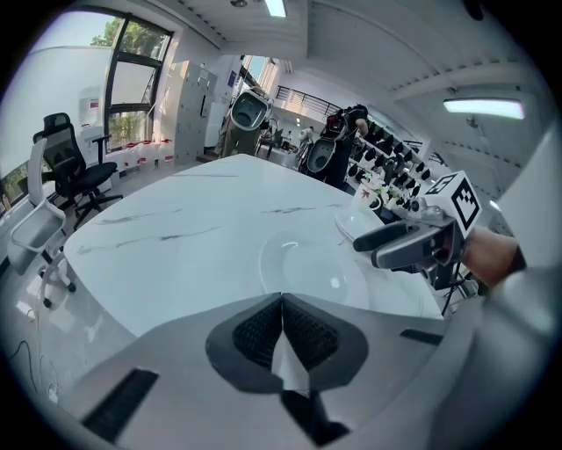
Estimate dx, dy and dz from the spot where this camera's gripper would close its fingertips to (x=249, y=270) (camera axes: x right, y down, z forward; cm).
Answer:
(-4.2, -0.5, 3.2)

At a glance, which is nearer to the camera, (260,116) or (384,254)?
(384,254)

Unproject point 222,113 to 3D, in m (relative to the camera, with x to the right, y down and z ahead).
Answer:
(-1.515, -2.965, 2.678)

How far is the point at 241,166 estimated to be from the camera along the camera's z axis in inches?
17.13

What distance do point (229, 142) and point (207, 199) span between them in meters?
1.49

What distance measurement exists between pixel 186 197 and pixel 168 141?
8.999 ft

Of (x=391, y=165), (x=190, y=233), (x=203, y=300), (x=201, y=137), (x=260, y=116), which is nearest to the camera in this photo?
(x=203, y=300)

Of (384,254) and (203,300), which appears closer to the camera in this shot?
(203,300)

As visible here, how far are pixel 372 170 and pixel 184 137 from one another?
11.950ft

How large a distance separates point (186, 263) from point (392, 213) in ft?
5.70

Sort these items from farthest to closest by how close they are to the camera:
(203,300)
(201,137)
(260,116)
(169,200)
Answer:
(201,137), (260,116), (169,200), (203,300)

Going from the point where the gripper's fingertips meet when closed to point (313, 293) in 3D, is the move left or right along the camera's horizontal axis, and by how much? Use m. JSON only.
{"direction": "right", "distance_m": 0.030}

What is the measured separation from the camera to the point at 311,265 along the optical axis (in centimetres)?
17.5

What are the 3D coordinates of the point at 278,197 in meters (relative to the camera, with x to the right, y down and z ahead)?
(-0.004, -0.073, 0.325)

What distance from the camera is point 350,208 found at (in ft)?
1.52

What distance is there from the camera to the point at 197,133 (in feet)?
7.12

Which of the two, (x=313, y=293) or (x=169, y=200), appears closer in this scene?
(x=313, y=293)

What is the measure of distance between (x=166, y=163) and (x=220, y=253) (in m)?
2.90

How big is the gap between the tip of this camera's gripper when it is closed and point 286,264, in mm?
54

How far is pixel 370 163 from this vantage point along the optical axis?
2.10 meters

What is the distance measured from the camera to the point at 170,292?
0.09 m

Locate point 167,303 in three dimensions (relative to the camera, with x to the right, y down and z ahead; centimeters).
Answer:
(-9.7, 6.6, 8.3)

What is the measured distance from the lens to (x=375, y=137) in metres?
1.86

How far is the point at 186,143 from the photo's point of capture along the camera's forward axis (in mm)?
2041

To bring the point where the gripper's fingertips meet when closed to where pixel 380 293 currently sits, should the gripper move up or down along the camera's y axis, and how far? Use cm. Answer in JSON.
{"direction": "down", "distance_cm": 5.7}

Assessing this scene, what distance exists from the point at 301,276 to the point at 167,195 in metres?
0.26

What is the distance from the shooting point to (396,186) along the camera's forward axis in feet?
7.49
